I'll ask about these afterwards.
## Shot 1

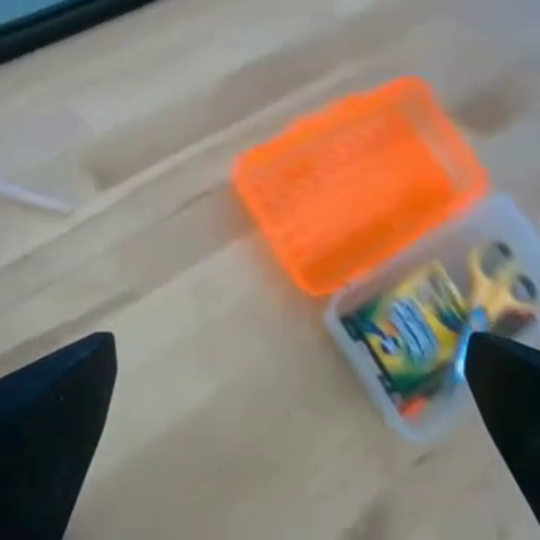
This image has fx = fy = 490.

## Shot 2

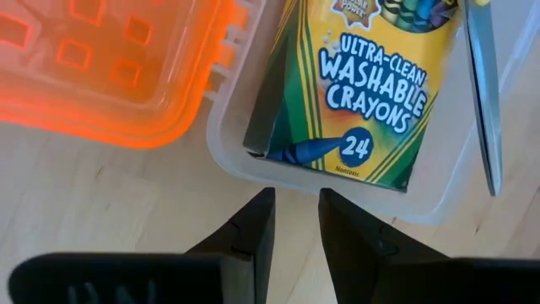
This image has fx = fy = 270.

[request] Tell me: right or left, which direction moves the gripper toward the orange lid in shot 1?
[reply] right
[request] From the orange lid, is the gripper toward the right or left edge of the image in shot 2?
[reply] right
